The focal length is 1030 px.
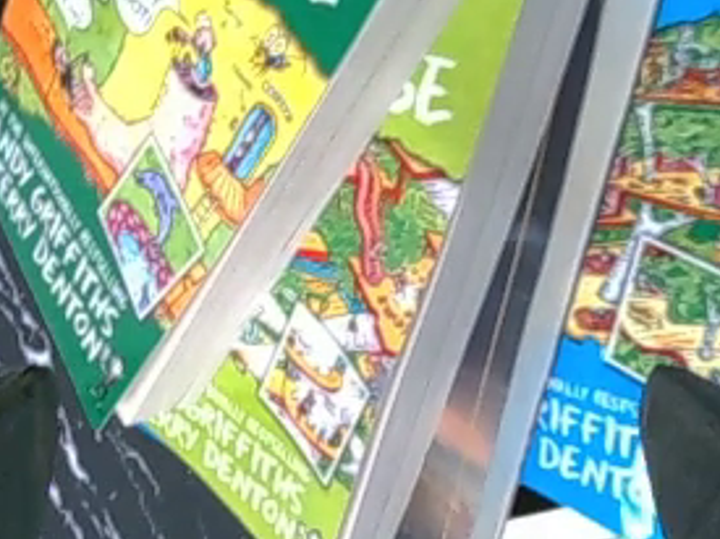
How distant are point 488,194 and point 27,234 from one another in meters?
0.166

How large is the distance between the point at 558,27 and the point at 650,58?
0.114 ft

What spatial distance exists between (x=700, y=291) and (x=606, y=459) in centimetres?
5.8

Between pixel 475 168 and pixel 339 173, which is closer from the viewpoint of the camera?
pixel 475 168

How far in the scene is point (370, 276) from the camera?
0.271m

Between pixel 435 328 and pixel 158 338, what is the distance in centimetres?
7.9

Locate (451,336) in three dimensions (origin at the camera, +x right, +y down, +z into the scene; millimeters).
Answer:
(25, 18, 277)

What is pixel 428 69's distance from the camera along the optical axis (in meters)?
0.245

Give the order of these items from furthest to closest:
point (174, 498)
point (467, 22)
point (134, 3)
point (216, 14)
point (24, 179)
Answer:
point (174, 498) > point (24, 179) > point (134, 3) > point (216, 14) > point (467, 22)

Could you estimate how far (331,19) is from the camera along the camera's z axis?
0.228 m

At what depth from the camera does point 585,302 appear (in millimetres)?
286

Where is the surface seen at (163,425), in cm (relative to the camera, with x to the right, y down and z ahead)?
(-6.8, 5.4, 35.5)

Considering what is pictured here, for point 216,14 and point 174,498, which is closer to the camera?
point 216,14

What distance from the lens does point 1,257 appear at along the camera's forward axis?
20.80 inches

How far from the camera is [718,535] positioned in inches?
4.62

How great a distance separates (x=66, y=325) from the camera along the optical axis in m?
0.325

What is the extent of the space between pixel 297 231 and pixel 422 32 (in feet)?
0.234

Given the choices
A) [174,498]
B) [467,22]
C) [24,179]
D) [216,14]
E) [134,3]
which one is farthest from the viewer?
[174,498]

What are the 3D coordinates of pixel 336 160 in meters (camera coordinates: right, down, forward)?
(-0.006, -0.028, 0.262)

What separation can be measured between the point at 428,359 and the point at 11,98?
16.8 cm

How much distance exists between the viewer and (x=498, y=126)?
0.240 meters

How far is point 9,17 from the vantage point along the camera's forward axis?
1.083 ft

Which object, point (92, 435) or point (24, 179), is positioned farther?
point (92, 435)
